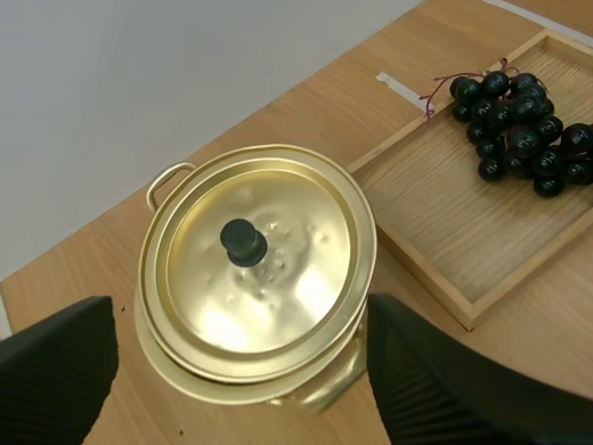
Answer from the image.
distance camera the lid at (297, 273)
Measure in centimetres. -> 28.7 cm
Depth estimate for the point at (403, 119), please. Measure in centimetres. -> 42.9 cm
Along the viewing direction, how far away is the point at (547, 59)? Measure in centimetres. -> 41.6 cm
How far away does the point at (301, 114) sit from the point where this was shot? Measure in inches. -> 18.2 in
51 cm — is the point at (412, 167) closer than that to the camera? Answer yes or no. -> yes
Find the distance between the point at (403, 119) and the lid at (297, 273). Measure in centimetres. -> 22.0 cm
